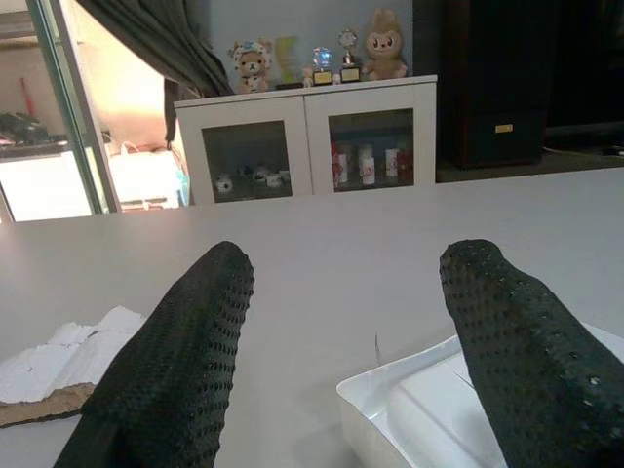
### From this vantage point, how far off is the spot at pixel (x=299, y=68) (centimeters)?
115.7

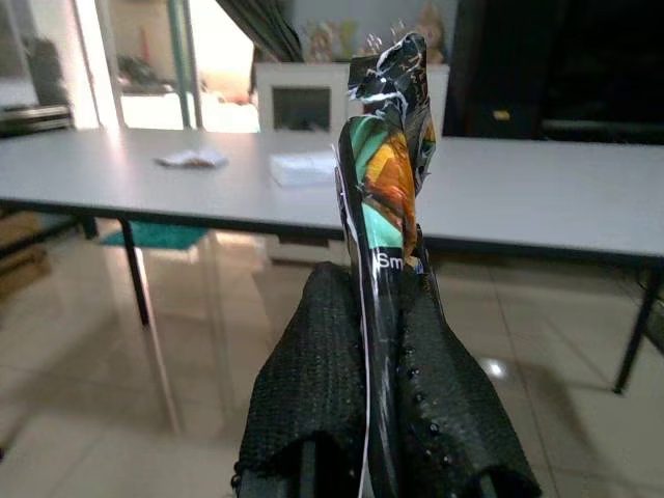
### From this vantage point, how far off is the crumpled snack wrapper at (x=388, y=155) (centimeters)?
10.0

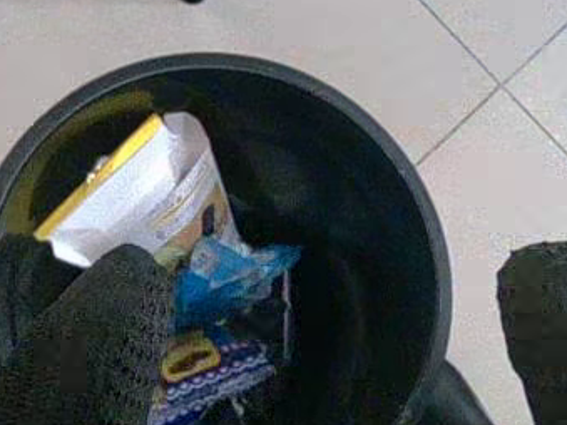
### From this vantage point, how far off is the spot at pixel (x=82, y=183) (centimeters)?
40.9

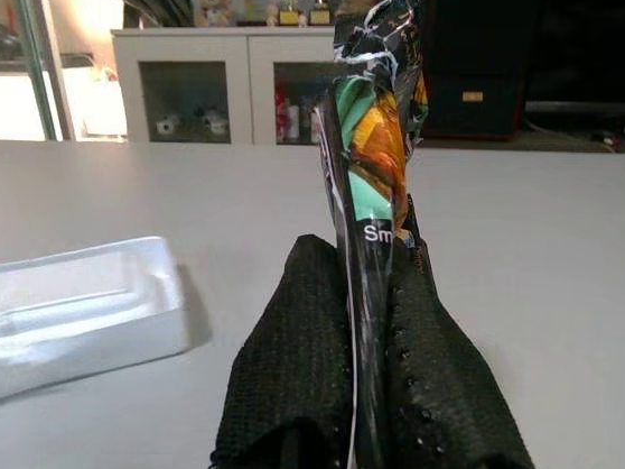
### From this vantage point, how far off is the spot at pixel (x=108, y=329) (centimeters)?
24.6

